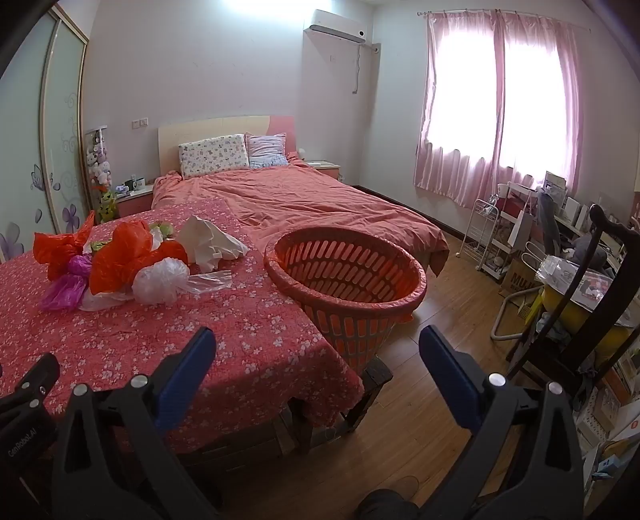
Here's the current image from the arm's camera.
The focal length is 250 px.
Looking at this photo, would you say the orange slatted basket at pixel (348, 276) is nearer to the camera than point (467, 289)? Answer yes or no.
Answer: Yes
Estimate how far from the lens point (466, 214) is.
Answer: 2.23 meters
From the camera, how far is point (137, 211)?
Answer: 1.77 meters
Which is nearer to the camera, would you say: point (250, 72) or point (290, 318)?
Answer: Point (290, 318)
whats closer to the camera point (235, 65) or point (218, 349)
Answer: Point (218, 349)
